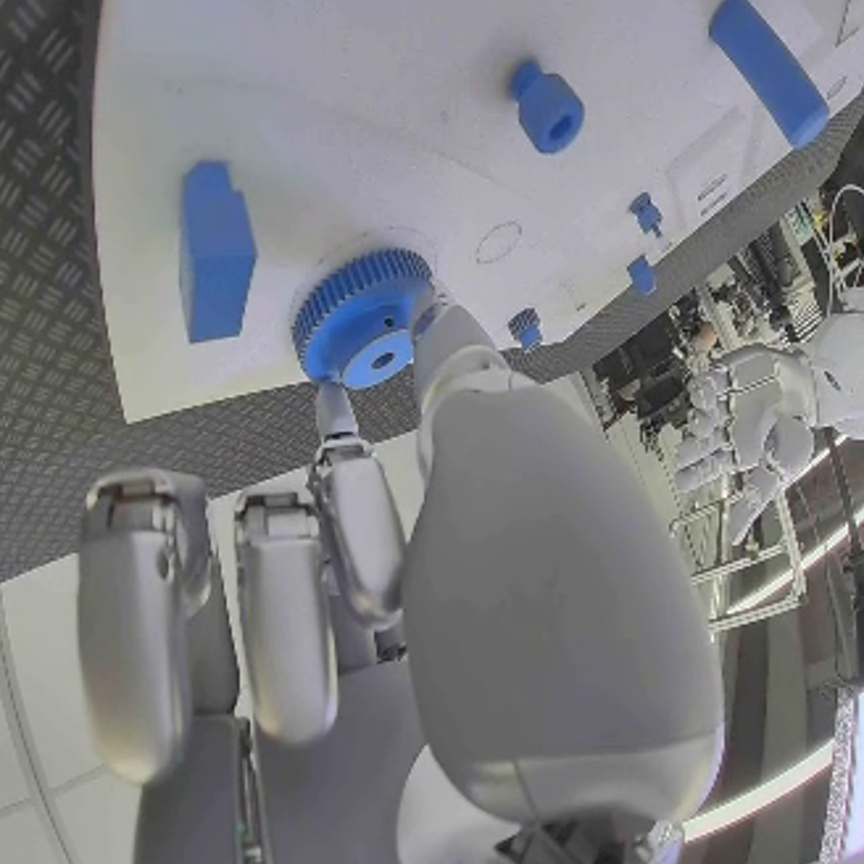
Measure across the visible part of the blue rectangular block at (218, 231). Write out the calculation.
Real size ≈ 3.0 cm
Endpoints: (218, 162), (218, 338)
Size in the image = 338 - 162 = 176 px
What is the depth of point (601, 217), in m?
0.16
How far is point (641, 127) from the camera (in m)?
0.10
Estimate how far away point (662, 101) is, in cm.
9.0
